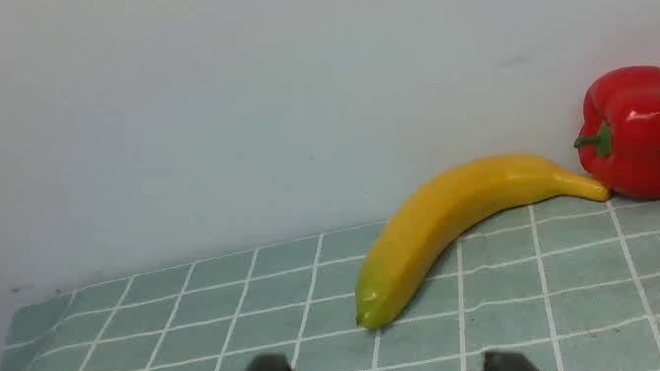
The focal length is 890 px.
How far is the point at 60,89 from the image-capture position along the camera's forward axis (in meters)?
0.567

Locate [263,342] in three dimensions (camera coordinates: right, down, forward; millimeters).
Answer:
(-37, 88, 497)

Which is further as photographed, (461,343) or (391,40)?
(391,40)

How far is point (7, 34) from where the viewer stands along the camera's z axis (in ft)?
1.811

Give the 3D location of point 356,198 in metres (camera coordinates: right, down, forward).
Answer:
(0.018, 0.009, 0.592)

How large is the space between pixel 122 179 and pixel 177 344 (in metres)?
0.130

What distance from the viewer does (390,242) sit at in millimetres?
492

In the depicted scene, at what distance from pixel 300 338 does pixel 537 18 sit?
0.232m

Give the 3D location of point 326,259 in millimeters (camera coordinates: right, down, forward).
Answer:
(-2, 47, 562)

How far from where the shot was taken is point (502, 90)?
1.793 ft

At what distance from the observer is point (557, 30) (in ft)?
1.724

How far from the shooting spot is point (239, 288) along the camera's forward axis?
563 mm

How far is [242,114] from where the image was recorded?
567mm

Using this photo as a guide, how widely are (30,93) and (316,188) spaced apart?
0.620 ft

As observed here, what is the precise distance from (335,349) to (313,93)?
0.169 metres

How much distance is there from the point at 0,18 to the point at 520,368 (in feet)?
1.661

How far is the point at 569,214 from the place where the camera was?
1.694 ft

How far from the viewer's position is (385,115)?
0.560 meters

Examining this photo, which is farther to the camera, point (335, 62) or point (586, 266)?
point (335, 62)

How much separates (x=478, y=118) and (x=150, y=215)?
0.751 feet
